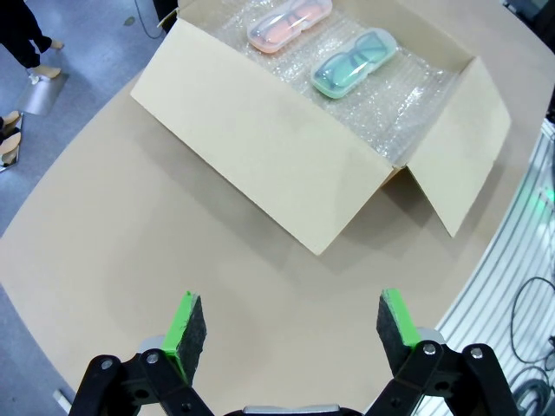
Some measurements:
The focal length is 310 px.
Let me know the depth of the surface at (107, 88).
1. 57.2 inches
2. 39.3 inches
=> 1.
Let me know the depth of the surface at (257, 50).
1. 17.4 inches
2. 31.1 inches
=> 1.
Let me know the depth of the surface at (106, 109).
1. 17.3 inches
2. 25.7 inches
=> 1.
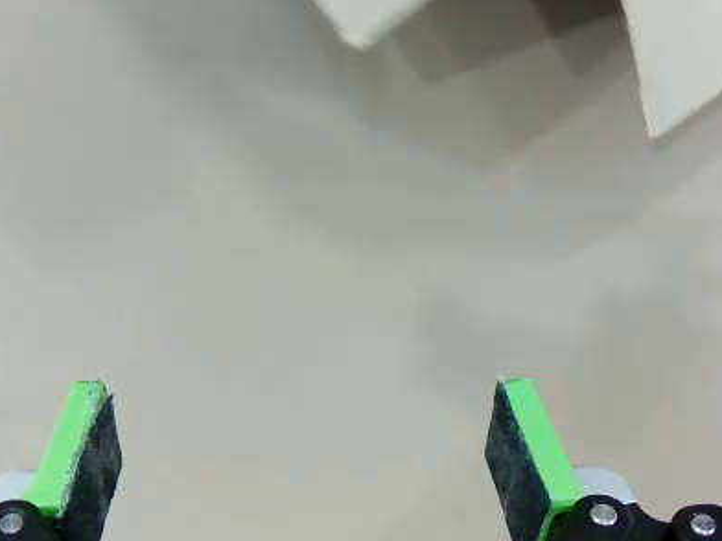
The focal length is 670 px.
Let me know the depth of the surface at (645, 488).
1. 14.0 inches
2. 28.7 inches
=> 1.
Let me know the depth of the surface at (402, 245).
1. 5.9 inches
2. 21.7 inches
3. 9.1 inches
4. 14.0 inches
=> 4.
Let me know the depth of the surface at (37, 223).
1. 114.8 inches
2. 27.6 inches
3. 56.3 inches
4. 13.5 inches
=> 4.
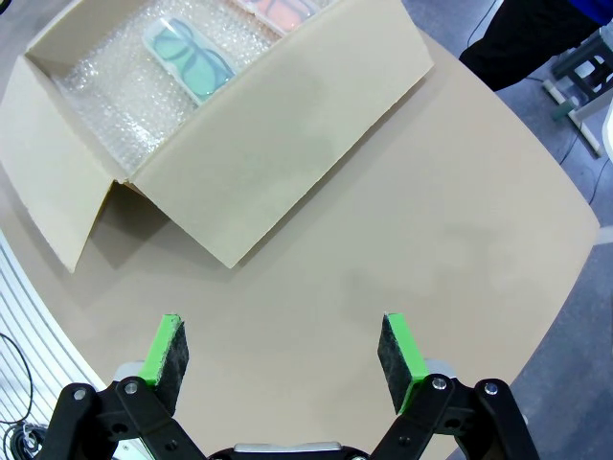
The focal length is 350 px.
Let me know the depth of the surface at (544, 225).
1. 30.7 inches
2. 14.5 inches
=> 2.
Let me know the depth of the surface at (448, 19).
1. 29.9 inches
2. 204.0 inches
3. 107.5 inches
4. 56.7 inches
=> 4.
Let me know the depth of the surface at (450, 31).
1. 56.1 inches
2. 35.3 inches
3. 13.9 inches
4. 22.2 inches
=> 1.
